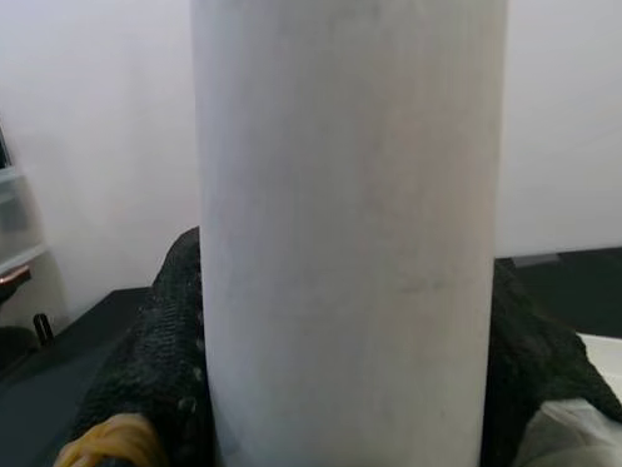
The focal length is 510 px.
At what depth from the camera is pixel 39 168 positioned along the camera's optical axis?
0.818 m

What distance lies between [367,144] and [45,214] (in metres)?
0.908

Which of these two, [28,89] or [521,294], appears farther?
[28,89]

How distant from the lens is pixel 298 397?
0.055 metres

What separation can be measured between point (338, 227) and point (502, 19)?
1.45 inches

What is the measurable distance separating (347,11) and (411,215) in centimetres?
2.5

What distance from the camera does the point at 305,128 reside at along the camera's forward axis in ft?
0.180

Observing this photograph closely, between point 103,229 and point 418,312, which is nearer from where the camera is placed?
point 418,312

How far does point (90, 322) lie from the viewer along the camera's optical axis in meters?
0.735

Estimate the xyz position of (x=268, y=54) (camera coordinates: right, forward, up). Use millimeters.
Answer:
(-5, 57, 20)

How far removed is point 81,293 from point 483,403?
907 mm

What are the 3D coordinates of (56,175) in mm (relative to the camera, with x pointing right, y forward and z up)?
(-425, 816, 96)

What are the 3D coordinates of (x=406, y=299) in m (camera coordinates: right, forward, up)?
(0.010, 0.054, -0.007)

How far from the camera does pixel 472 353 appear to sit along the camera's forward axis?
60 mm

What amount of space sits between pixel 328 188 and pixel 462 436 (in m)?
0.033

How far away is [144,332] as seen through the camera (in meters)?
0.063

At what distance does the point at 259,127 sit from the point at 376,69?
1.5 cm

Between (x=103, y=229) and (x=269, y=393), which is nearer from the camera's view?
(x=269, y=393)

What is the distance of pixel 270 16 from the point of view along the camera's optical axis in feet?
0.189

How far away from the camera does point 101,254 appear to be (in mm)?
837

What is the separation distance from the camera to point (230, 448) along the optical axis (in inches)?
2.35
